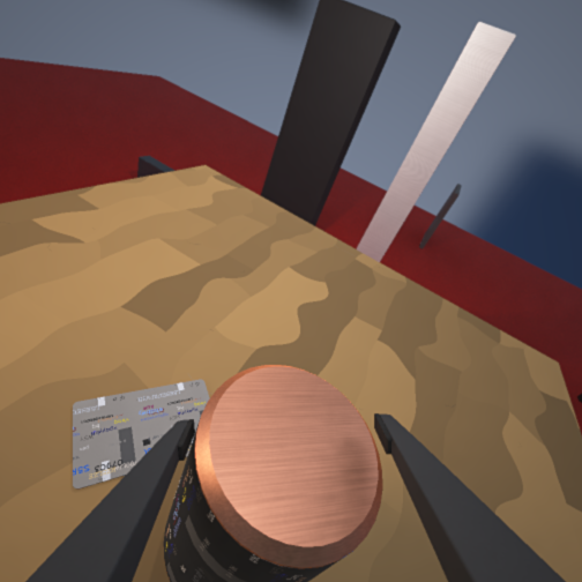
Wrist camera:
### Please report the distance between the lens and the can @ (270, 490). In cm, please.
10.9

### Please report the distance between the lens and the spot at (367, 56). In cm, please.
167.7

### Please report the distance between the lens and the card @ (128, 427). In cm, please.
21.3

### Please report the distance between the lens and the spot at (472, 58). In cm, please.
112.4

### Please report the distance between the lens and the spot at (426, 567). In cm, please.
21.2

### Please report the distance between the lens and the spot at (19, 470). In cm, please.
17.8

